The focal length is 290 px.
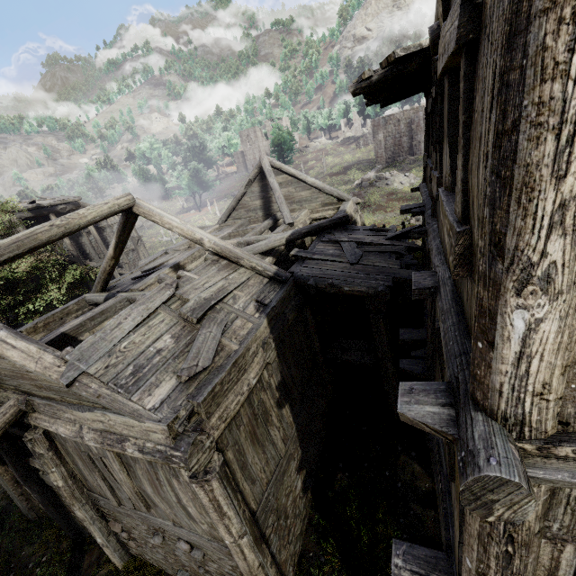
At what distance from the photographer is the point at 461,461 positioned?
1.48 meters

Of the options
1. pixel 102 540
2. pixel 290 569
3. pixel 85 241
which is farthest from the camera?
pixel 85 241

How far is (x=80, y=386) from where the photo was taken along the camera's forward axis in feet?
15.1

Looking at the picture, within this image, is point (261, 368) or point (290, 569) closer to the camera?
point (261, 368)

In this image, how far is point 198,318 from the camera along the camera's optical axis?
588 centimetres

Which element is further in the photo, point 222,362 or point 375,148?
point 375,148

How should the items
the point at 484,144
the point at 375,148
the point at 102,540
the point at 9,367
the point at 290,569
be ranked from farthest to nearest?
the point at 375,148
the point at 102,540
the point at 290,569
the point at 9,367
the point at 484,144

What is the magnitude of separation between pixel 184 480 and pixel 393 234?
29.6 ft

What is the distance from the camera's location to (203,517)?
5023mm

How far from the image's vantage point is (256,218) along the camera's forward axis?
17.7 m

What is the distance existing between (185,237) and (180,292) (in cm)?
239

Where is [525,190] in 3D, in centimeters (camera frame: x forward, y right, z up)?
(109, 90, 37)

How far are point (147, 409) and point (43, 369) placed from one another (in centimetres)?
187

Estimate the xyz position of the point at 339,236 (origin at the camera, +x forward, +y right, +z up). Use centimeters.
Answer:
(1034, 186, 186)

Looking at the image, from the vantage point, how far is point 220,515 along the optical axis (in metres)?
4.61

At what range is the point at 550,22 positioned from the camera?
90 cm

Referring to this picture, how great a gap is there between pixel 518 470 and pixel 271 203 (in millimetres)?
16882

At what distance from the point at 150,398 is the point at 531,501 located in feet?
15.6

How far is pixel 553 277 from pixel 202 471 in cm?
504

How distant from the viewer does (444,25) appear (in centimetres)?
179

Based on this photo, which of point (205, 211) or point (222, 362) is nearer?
point (222, 362)

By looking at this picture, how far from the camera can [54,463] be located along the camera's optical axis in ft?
21.5

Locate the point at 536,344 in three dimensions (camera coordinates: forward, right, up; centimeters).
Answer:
(127, 110, -25)
